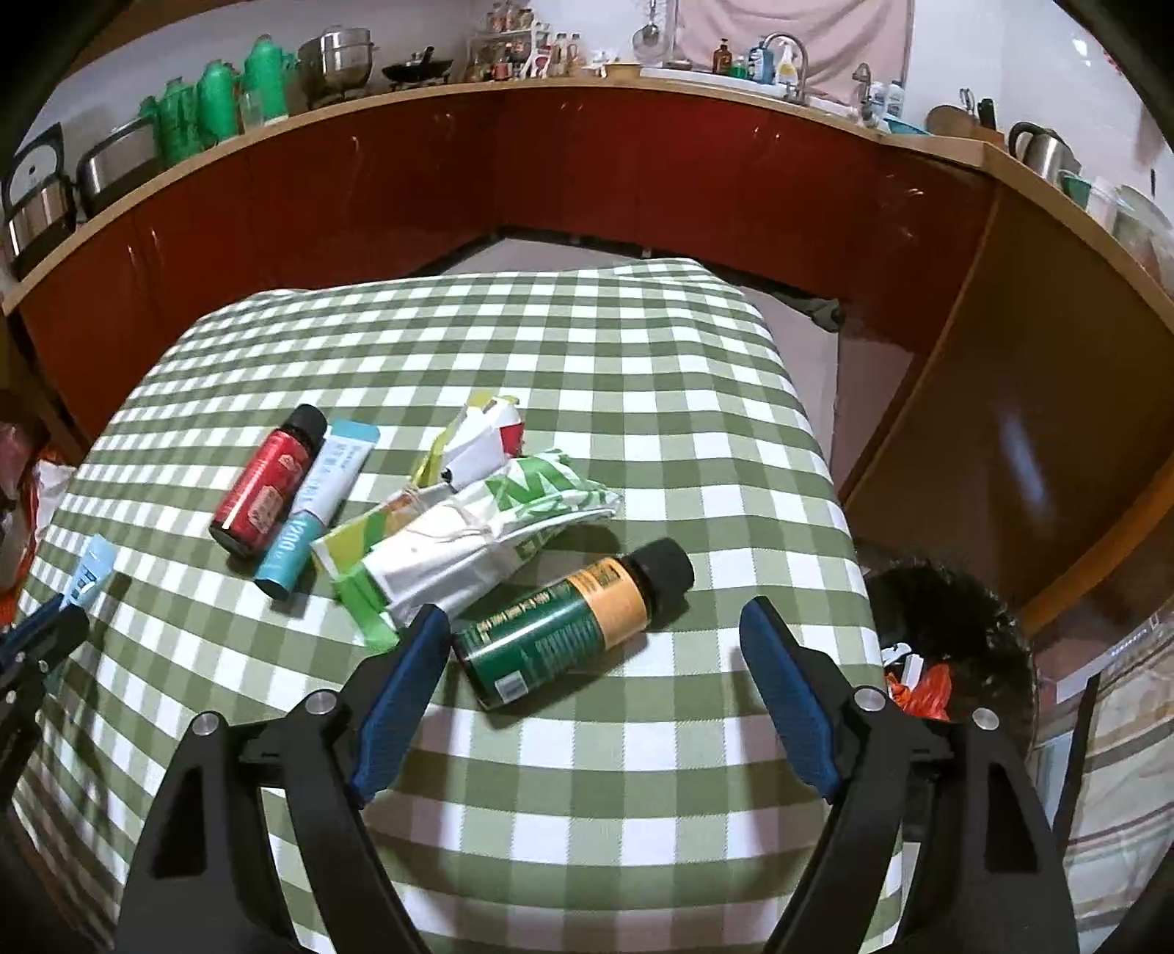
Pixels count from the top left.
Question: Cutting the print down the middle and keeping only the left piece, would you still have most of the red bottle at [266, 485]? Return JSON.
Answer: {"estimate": "yes"}

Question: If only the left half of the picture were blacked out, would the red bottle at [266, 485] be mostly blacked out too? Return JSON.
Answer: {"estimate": "yes"}

